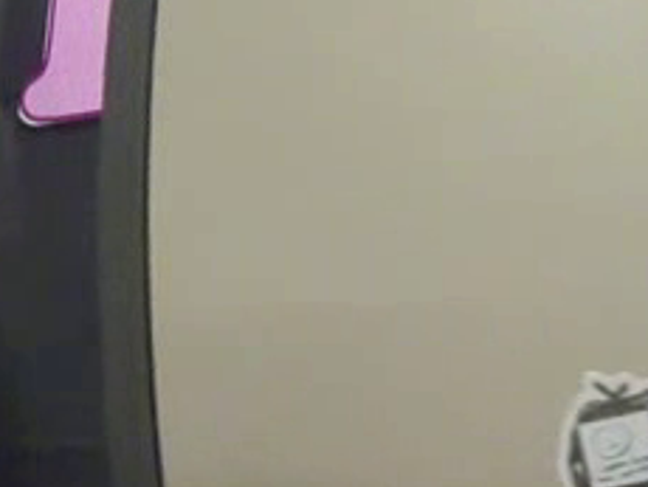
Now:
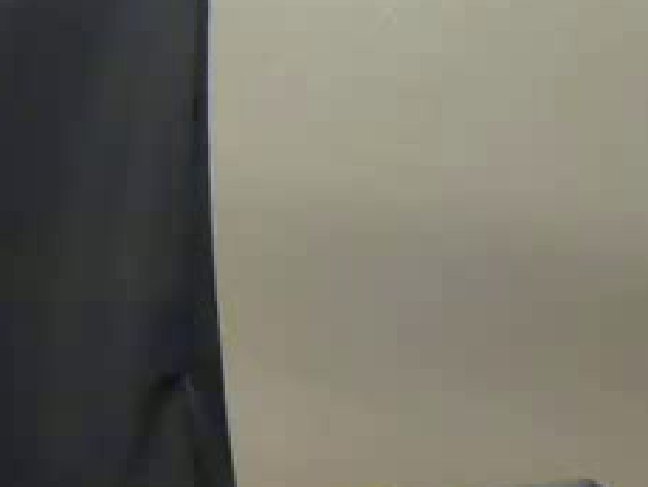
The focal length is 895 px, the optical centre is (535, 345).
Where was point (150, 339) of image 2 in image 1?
out of view
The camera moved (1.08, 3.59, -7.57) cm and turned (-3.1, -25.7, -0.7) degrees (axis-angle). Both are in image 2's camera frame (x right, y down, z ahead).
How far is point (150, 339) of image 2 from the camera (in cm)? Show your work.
In image 1: out of view, so can't triangulate
Depth ~ 128.4 cm
